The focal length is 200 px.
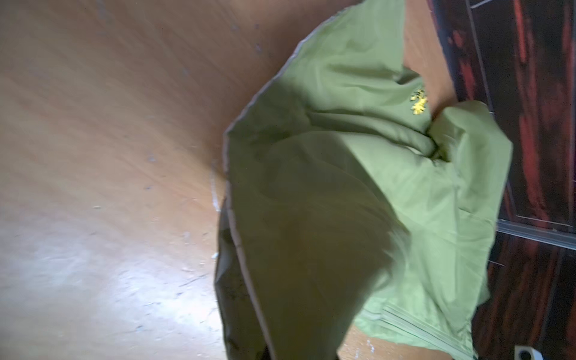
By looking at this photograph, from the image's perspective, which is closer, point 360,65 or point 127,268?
point 127,268

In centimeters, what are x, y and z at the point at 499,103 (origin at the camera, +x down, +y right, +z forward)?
(-16.3, 43.3, 43.4)

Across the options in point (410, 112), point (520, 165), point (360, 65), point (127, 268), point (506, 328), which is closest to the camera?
point (127, 268)

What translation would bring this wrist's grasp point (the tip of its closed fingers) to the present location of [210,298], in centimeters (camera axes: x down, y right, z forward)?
(5.5, -8.5, 10.5)

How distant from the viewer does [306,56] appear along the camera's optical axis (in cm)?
21.7

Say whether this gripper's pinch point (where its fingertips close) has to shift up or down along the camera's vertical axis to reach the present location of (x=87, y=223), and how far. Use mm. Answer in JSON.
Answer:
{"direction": "up", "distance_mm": 24}

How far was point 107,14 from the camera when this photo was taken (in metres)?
0.140

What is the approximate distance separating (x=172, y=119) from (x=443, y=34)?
503 millimetres

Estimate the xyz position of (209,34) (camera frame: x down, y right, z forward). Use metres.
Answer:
(-0.121, -0.076, 0.175)

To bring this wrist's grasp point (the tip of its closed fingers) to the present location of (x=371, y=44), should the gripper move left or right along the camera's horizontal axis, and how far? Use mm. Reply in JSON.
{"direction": "right", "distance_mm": 96}

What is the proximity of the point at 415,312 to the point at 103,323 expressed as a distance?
0.417 metres

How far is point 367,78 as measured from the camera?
26.1 cm

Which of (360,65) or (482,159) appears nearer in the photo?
(360,65)

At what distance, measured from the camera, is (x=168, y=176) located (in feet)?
0.558

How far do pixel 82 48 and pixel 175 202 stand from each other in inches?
4.50

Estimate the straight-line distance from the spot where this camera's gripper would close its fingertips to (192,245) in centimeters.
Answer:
13.3

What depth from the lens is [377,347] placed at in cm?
37.1

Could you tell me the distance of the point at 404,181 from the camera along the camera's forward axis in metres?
0.299

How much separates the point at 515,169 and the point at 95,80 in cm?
82.8

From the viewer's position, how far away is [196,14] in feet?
0.550

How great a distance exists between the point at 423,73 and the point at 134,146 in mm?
436

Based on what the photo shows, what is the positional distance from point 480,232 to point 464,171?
0.113m

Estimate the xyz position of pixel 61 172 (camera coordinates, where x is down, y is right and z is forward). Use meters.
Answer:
(-0.008, -0.160, 0.137)

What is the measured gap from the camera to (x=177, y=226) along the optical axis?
6.98 inches

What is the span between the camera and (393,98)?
11.56 inches

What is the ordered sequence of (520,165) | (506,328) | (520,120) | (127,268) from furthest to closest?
(506,328), (520,165), (520,120), (127,268)

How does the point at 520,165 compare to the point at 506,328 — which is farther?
the point at 506,328
